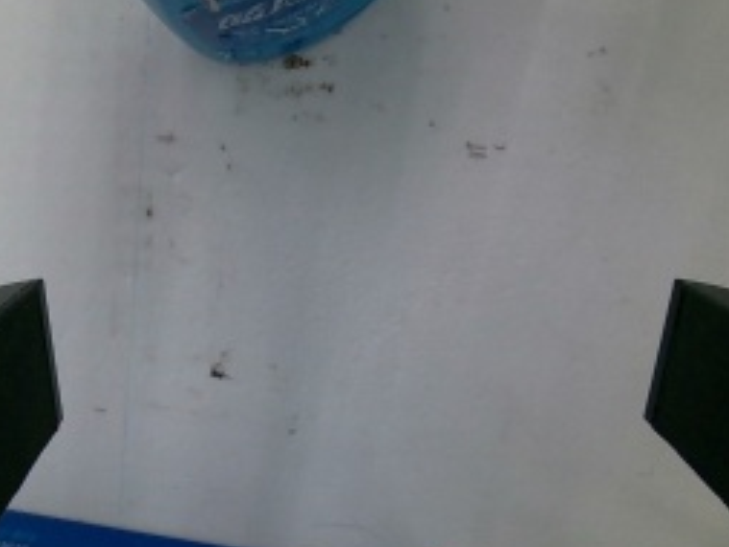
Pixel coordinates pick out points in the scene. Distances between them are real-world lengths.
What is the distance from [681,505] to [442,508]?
0.108 meters

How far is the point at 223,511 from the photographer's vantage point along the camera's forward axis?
0.935 feet

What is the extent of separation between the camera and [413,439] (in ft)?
0.930

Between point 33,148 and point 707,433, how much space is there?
0.836 ft

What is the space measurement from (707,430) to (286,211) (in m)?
0.192

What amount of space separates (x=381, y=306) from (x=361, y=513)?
0.100 metres

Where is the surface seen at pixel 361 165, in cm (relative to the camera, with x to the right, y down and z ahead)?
(-0.2, -4.4, 25.9)

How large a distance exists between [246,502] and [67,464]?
85 millimetres

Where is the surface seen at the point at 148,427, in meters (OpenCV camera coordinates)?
(-0.099, 0.071, 0.275)

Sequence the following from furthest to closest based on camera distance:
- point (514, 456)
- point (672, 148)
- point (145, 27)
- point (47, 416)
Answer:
point (514, 456) → point (672, 148) → point (145, 27) → point (47, 416)

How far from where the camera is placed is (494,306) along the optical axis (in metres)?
0.274

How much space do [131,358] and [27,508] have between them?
0.094 m

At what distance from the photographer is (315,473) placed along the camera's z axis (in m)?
0.284

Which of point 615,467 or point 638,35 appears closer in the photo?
point 638,35

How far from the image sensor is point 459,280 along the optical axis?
27.1 centimetres

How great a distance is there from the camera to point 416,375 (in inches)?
10.94

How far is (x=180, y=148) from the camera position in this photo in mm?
253

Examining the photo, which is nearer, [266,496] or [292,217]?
[292,217]

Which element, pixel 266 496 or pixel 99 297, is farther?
pixel 266 496

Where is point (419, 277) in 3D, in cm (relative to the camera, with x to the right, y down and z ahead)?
(2.2, 0.2, 27.0)

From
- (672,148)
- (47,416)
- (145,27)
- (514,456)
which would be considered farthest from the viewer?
(514,456)

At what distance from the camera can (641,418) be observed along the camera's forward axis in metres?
0.288

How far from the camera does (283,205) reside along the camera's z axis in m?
0.260
